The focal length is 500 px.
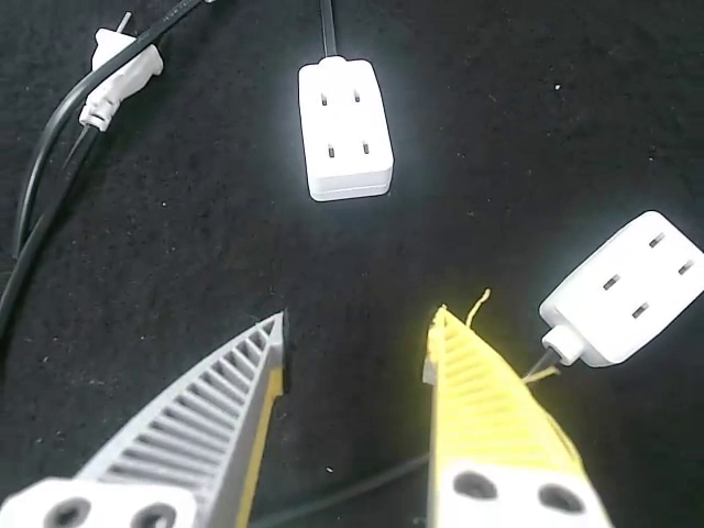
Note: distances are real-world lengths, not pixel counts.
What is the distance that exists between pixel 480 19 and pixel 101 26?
0.16 metres

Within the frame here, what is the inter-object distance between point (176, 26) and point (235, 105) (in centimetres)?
4.8

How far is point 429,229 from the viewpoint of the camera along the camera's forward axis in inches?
7.22

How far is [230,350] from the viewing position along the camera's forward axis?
10.8 centimetres

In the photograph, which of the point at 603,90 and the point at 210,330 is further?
the point at 603,90

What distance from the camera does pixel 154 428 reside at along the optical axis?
0.09 meters

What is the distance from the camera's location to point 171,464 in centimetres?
7.9

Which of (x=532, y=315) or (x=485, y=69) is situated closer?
(x=532, y=315)

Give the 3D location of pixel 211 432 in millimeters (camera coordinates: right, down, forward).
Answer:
(-22, 30, 86)

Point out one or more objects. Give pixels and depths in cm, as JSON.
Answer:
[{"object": "smaller plug", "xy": [122, 75], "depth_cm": 18.5}]

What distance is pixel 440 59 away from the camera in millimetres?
213

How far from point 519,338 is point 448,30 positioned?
13.6 centimetres

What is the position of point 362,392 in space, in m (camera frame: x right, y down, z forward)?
(0.008, 0.044, 0.162)

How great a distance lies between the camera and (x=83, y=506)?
68mm

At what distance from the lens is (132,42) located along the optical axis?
0.18 metres

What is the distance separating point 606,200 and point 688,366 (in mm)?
65

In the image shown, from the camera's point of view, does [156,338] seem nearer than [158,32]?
Yes

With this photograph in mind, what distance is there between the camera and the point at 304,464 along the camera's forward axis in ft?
0.50
